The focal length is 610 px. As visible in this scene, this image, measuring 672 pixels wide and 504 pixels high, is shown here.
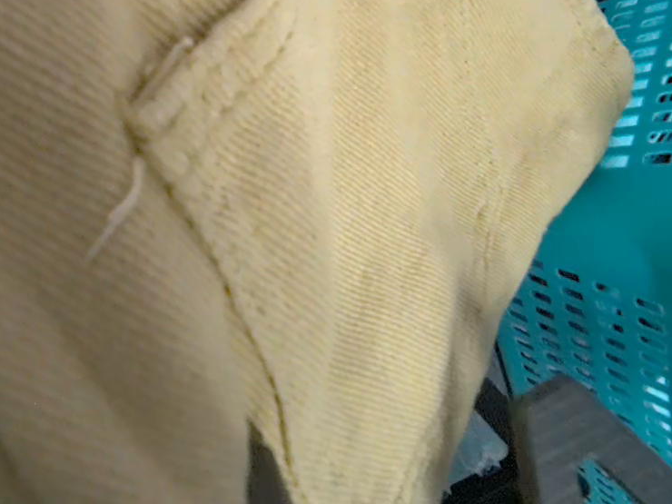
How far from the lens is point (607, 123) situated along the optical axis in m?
0.265

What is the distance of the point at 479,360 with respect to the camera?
21.0 cm

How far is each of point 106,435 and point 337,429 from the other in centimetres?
7.6

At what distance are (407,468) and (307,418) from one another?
0.155ft

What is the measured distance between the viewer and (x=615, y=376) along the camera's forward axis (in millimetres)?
304

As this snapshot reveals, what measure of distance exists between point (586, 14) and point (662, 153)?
0.055 m

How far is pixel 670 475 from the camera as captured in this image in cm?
15.4

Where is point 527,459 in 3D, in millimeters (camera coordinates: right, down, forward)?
(38, 40, 154)

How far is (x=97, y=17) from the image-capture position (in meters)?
0.069

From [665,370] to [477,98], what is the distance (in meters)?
0.141

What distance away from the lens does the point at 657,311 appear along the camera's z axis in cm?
26.5

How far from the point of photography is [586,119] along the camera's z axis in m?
0.255

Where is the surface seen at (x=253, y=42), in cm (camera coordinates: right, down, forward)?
(-1.3, -3.1, 9.2)

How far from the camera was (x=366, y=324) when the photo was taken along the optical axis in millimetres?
150

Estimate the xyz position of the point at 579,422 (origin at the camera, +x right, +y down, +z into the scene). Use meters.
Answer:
(0.049, 0.032, 0.155)

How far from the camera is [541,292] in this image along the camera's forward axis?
302mm
